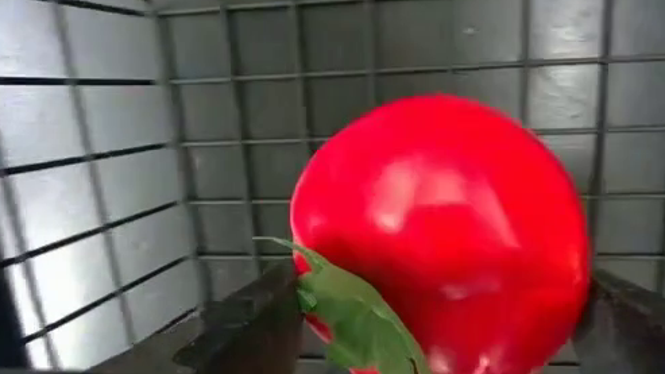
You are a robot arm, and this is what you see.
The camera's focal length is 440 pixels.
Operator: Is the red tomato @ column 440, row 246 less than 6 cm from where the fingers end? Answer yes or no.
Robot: yes
